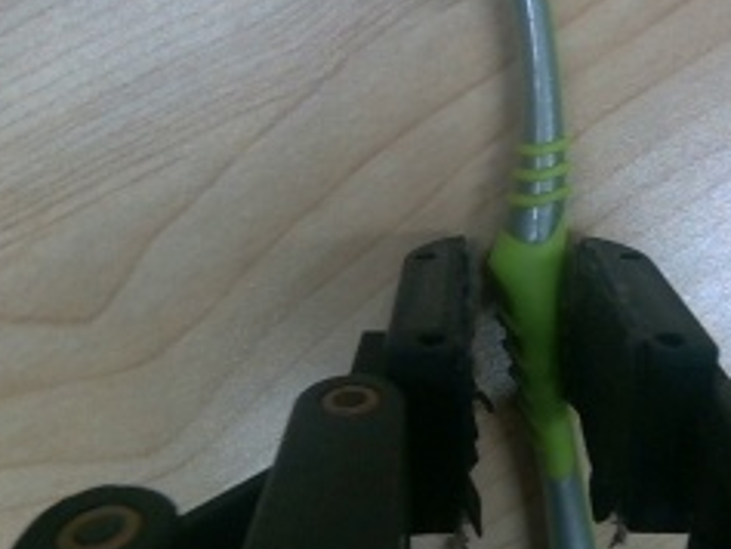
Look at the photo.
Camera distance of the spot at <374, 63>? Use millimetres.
Estimated at 103 mm.

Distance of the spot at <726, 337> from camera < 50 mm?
No.

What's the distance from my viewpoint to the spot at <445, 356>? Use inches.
2.8 in.

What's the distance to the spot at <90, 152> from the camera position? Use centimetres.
The depth is 11.3 cm.

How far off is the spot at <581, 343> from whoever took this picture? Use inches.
Maybe 3.3 in.

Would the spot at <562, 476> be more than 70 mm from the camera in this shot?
Yes.

